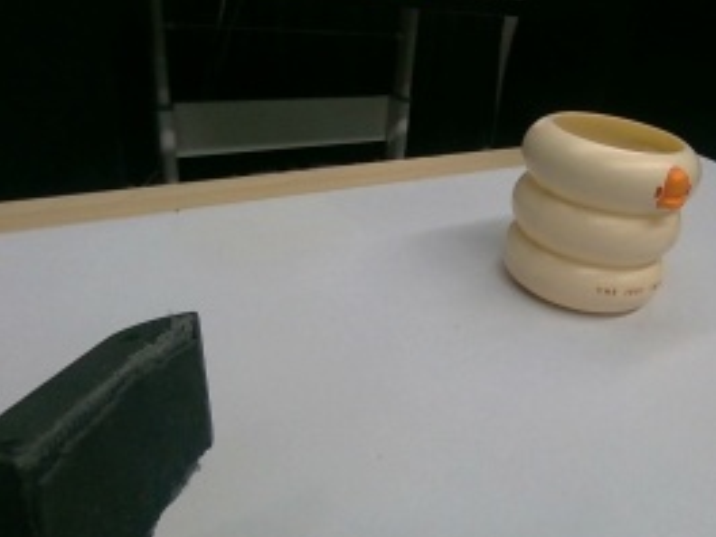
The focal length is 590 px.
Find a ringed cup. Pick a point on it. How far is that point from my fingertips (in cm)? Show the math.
Where the fingertips would meet: pixel (492, 334), depth ≈ 11.4 cm
Ringed cup: pixel (600, 212), depth ≈ 32.0 cm
Forward = object depth - fingertip depth = 32.0 - 11.4 = 20.6 cm
Right of the fingertips ≈ 7.6 cm
Down from the fingertips ≈ -5.3 cm
Distance = sqrt(forward^2 + right^2 + down^2) = sqrt(20.6^2 + 7.6^2 + (-5.3)^2) = 22.6 cm
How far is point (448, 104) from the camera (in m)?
2.222
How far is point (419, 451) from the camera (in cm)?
24.3
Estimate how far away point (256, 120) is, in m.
1.683
